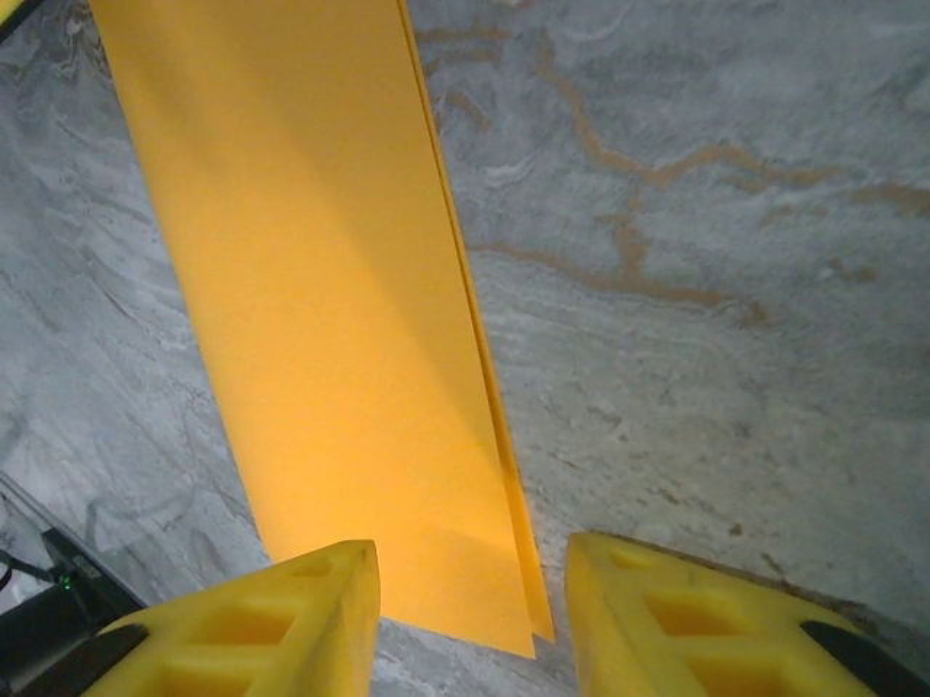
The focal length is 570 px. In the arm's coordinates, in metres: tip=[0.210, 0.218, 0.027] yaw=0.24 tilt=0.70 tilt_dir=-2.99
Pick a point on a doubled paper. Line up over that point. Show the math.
Doubled paper: pixel (320, 292)
Where the gripper would land: (523, 520)
Error right in the image ≈ -0.049 m
Error up in the image ≈ 0.035 m
Image right, in the arm's axes = (cos(yaw), sin(yaw)) = (cos(0.24), sin(0.24)) = (0.971, 0.238)
Image up, in the arm's axes = (-sin(yaw), cos(yaw)) = (-0.238, 0.971)
Move = error right · image right + error up · image up = -0.049 · (0.971, 0.238) + 0.035 · (-0.238, 0.971) = (-0.056, 0.022) m
New position = tip + move = (0.210, 0.218) + (-0.056, 0.022) = (0.154, 0.240) m
Distance to move = √((-0.056)² + 0.022²) = 0.060 m
Lined up before the move (within 0.02 m)? 0.060 ≥ 0.02, so no
